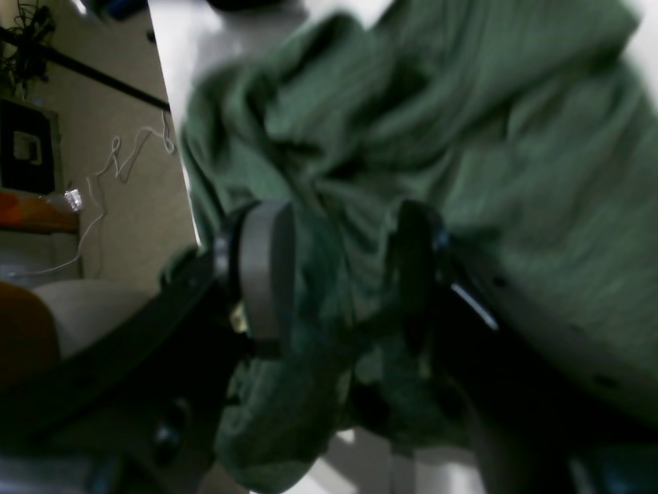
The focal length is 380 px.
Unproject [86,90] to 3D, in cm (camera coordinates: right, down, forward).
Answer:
(-101.9, -66.4, 168.8)

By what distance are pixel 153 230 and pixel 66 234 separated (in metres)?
0.503

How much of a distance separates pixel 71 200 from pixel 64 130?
34.7 centimetres

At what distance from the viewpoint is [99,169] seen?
1613mm

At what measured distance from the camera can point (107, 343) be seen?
2.65 inches

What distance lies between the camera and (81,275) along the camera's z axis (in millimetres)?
1634

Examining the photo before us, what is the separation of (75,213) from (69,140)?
1.122ft

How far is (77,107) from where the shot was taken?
172.8cm

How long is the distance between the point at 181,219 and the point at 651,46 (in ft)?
4.459

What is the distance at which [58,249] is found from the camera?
1.599 meters

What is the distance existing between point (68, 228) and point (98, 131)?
0.416 meters

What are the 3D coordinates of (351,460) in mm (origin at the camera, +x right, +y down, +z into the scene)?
(11, 98, 172)

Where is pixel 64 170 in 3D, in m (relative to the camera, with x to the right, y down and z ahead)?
(-1.161, -0.338, 1.772)

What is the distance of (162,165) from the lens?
139.6 cm

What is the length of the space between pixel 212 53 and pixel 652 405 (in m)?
0.277

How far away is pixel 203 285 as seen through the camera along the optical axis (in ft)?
0.277

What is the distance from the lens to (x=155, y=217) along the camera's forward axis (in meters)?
1.409

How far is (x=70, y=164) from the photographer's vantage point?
5.721 ft
